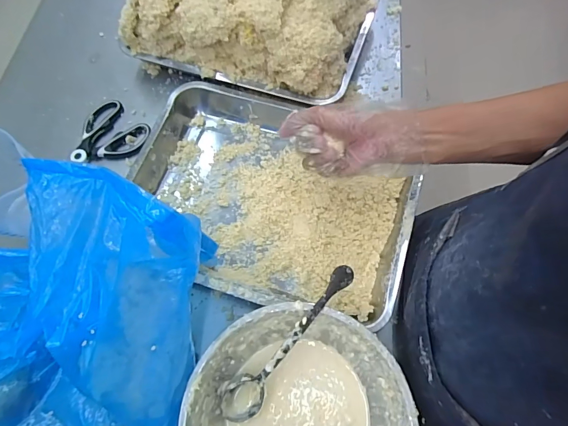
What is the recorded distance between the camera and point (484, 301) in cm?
26.8

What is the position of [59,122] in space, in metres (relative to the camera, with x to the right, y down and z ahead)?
(-0.378, -0.152, 0.616)

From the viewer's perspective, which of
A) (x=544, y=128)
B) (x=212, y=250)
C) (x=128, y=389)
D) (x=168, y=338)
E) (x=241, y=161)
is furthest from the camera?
(x=241, y=161)

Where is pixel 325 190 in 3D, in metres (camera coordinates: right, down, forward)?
(0.059, -0.031, 0.513)

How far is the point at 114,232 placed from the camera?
37.9cm

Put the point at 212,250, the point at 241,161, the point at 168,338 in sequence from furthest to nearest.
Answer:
1. the point at 241,161
2. the point at 212,250
3. the point at 168,338

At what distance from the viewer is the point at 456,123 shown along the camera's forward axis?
1.251 feet

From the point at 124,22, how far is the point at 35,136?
0.24 m

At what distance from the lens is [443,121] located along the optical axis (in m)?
0.38

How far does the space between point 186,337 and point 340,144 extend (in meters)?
0.30

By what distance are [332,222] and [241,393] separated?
0.790 ft

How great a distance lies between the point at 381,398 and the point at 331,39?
0.46 m

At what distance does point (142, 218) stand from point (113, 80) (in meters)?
0.39

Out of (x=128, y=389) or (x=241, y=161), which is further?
(x=241, y=161)

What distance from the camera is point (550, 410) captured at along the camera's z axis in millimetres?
223

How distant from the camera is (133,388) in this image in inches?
15.55

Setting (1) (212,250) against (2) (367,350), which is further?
(1) (212,250)

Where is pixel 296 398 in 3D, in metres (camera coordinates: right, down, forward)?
(0.014, 0.216, 0.426)

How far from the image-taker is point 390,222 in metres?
0.49

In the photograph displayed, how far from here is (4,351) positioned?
392 millimetres

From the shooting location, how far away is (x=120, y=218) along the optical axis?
38.0 centimetres

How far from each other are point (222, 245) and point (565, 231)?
0.39 m

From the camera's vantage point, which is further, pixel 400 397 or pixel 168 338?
pixel 168 338
